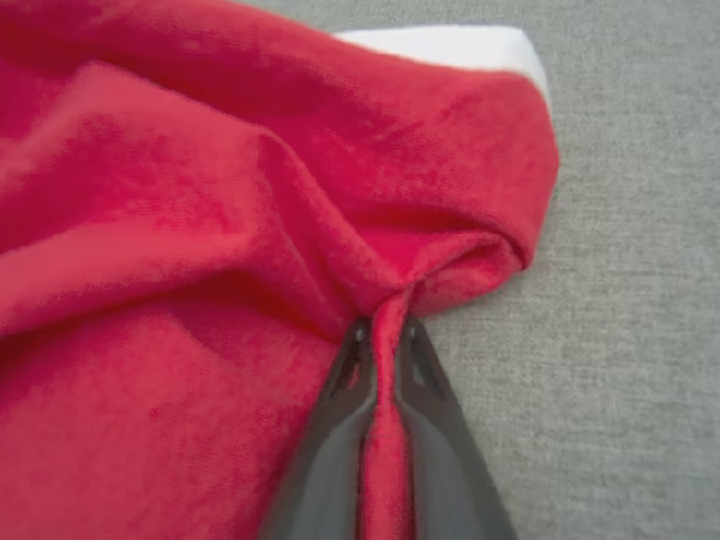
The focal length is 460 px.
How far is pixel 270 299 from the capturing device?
9.5 centimetres

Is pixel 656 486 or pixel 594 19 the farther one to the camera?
pixel 594 19

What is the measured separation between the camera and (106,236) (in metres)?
0.088

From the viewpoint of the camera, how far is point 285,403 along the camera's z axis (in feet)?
0.289

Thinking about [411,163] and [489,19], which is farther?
[489,19]

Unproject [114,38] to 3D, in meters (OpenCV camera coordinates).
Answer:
(-0.047, -0.044, 0.089)

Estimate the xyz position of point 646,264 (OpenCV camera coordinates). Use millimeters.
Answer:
(62, -1, 97)

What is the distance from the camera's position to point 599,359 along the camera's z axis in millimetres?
88

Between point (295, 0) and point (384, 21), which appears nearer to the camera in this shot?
point (384, 21)

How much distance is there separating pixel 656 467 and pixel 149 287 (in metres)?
0.097

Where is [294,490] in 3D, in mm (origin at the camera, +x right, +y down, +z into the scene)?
(-9, 31, 62)

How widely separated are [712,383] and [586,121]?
0.076 m

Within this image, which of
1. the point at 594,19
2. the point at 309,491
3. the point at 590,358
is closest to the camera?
the point at 309,491

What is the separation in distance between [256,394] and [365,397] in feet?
0.077

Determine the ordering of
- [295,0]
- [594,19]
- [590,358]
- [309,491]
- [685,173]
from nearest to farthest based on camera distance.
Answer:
[309,491] → [590,358] → [685,173] → [594,19] → [295,0]

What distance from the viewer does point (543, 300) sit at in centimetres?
9.7

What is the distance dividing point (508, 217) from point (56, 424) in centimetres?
9.6

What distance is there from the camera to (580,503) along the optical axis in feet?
0.246

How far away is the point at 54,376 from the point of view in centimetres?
8.9

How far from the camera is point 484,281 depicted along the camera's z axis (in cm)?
9.7

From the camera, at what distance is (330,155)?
0.309ft

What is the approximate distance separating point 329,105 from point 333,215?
0.022 metres

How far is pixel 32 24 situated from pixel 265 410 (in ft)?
0.279
